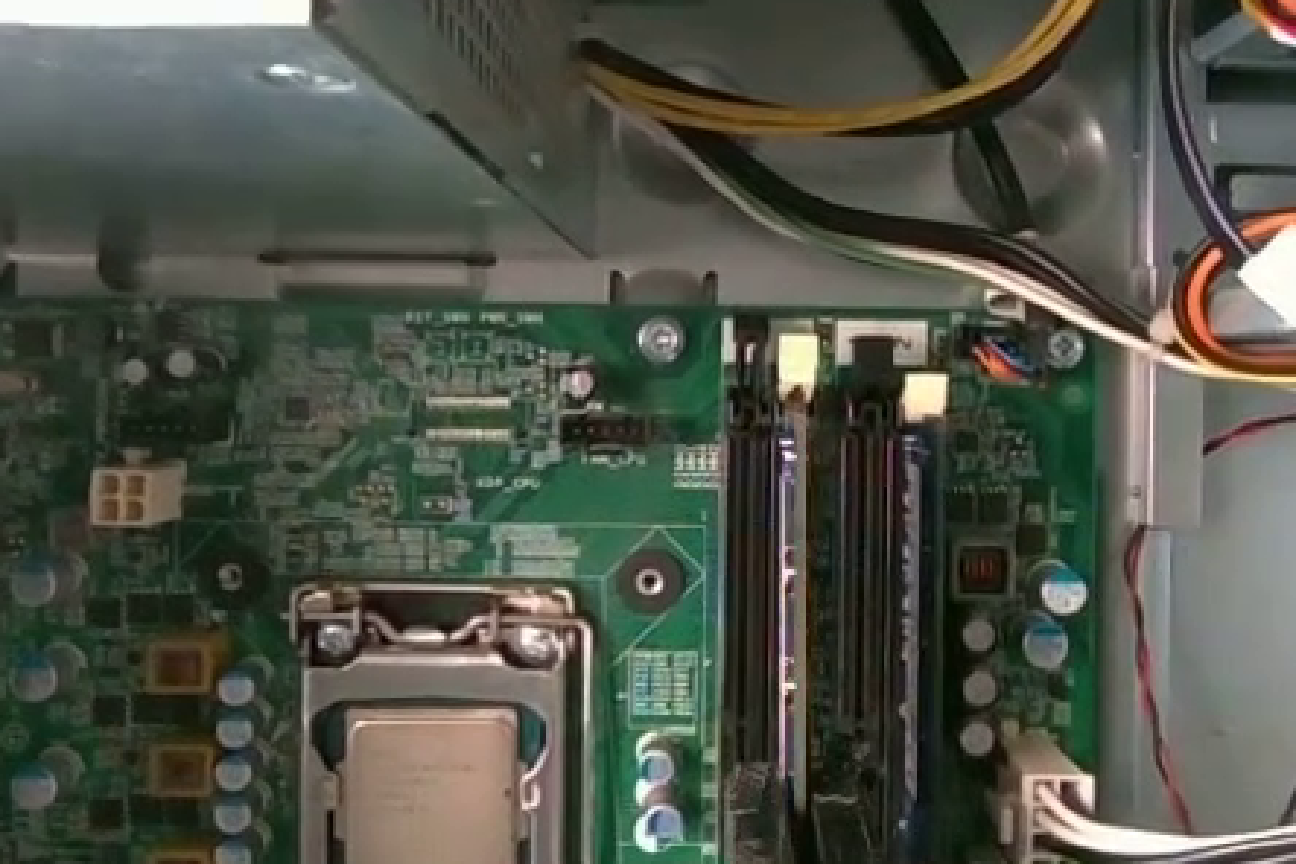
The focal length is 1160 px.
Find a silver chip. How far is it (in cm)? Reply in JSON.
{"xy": [427, 772], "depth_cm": 20.1}
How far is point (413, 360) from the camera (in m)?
0.207
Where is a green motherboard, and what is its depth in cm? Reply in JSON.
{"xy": [246, 640], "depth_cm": 20.5}
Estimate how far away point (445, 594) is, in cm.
20.5
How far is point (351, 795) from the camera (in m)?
0.201
